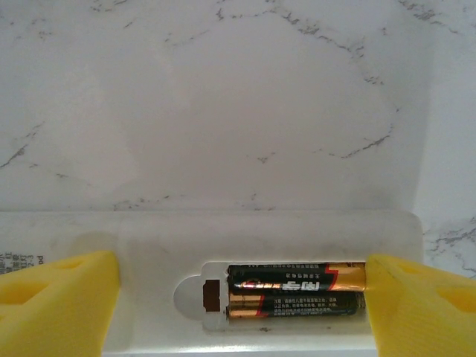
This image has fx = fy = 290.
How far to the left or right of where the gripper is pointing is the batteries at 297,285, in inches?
Right 0.7 in.
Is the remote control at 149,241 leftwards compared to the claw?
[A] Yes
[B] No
[A] Yes
